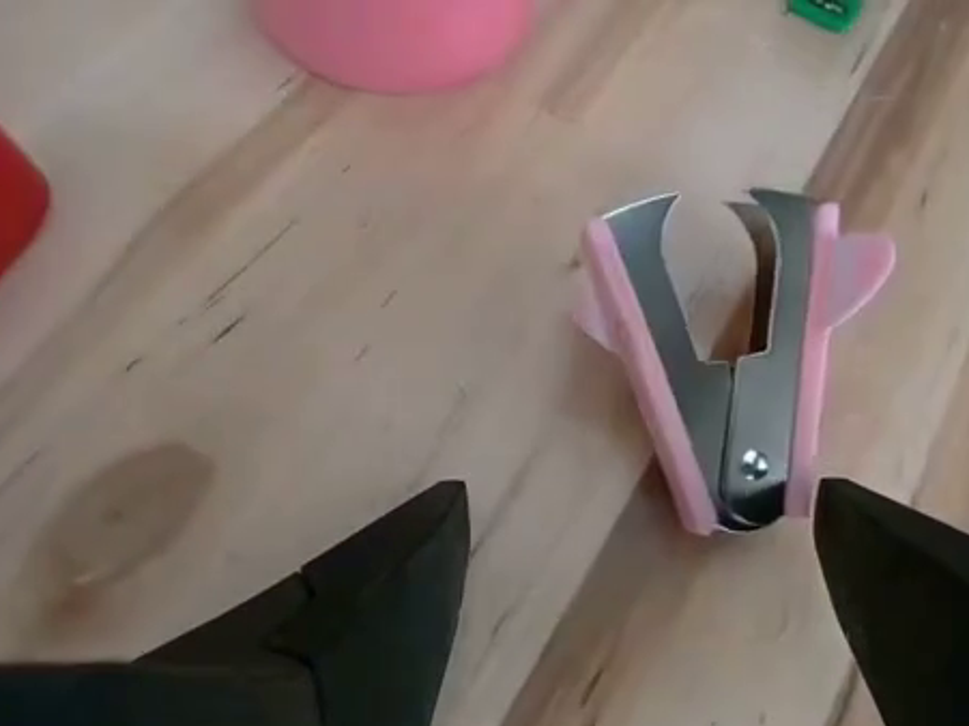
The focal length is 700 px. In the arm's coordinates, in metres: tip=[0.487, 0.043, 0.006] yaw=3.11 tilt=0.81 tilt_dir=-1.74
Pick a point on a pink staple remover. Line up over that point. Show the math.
Pink staple remover: pixel (733, 368)
Where the gripper would land: (636, 520)
Offset right in the picture ~ 0.013 m
Offset up in the picture ~ 0.022 m
Picture right, in the arm's axes = (cos(yaw), sin(yaw)) = (cos(3.11), sin(3.11)) = (-1.000, 0.032)
Picture up, in the arm's axes = (-sin(yaw), cos(yaw)) = (-0.032, -1.000)
Move = offset right * picture right + offset up * picture up = 0.013 * (-1.000, 0.032) + 0.022 * (-0.032, -1.000) = (-0.014, -0.022) m
New position = tip + move = (0.487, 0.043) + (-0.014, -0.022) = (0.473, 0.021) m
Length of the move = sqrt((-0.014)**2 + (-0.022)**2) = 0.026 m
Already lined up (within 0.02 m)? 0.026 >= 0.02, so no
